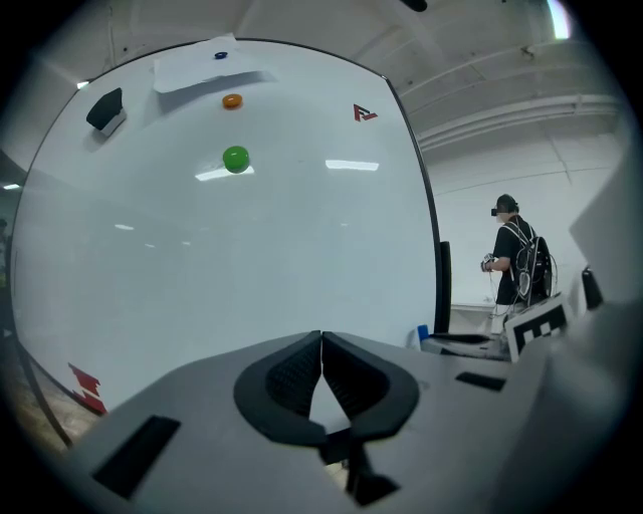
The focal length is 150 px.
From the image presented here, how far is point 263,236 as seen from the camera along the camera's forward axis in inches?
6.11

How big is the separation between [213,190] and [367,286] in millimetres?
219

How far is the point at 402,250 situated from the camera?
0.220m

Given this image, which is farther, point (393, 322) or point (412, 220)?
point (412, 220)

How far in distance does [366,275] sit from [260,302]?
0.132 meters

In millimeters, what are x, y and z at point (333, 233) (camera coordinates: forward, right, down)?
(182, 14, -29)

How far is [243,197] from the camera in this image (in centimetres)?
15.1

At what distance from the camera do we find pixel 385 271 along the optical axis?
8.07 inches

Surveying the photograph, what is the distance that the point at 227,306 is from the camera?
137mm

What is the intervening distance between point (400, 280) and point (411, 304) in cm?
4.9

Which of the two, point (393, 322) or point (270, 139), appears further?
point (393, 322)

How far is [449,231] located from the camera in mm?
1818

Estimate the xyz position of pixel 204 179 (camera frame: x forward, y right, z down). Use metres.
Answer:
(0.136, -0.133, -0.089)

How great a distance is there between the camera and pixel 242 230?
0.487ft

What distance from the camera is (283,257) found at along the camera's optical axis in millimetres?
161

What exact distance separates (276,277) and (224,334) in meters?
0.084

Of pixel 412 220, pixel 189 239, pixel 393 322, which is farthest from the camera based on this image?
pixel 412 220

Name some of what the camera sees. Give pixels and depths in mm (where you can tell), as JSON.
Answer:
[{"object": "green magnet", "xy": [236, 158], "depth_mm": 141}, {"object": "whiteboard", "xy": [202, 252], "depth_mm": 133}, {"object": "black eraser", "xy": [105, 109]}, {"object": "person", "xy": [517, 264]}, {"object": "orange magnet", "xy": [232, 101]}]
